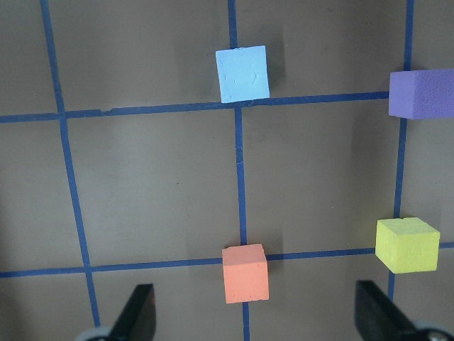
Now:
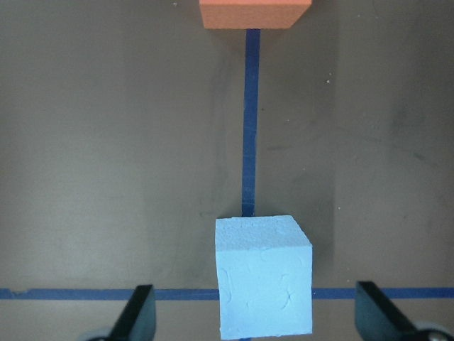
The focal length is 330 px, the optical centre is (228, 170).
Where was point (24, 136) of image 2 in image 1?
[105, 13]
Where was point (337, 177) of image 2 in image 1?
[283, 26]
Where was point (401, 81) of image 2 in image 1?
out of view
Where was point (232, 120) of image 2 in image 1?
out of view
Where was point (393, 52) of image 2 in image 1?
out of view
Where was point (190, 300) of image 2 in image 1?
[205, 110]
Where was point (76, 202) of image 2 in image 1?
[136, 52]
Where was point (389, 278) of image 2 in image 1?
[320, 88]
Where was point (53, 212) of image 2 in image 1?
[123, 59]
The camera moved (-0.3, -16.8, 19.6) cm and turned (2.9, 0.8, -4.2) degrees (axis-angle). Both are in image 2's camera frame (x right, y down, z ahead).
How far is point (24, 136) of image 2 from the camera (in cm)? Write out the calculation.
In image 1: (105, 13)
Lens distortion: small
Corrected for the turn = (105, 13) rotated by (-2.9, -0.8, 4.2) degrees = (114, 24)
Parallax in y = 24 - 136 = -112 px
Pixels from centre = 24 - 170 = -146 px
Depth = (focal length × move down - pixels from centre × move ahead) / parallax = (330 × (-16.8) - (-146) × 19.6) / (-112) = (-5544 - (-2861.6)) / (-112) = -2682.4 / (-112) = 23.9 cm
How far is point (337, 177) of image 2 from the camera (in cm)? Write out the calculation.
In image 1: (283, 26)
Lens distortion: small
Corrected for the turn = (283, 26) rotated by (-2.9, -0.8, 4.2) degrees = (287, 50)
Parallax in y = 50 - 177 = -127 px
Pixels from centre = 50 - 170 = -120 px
Depth = (focal length × move down - pixels from centre × move ahead) / parallax = (330 × (-16.8) - (-120) × 19.6) / (-127) = (-5544 - (-2352)) / (-127) = -3192 / (-127) = 25.1 cm
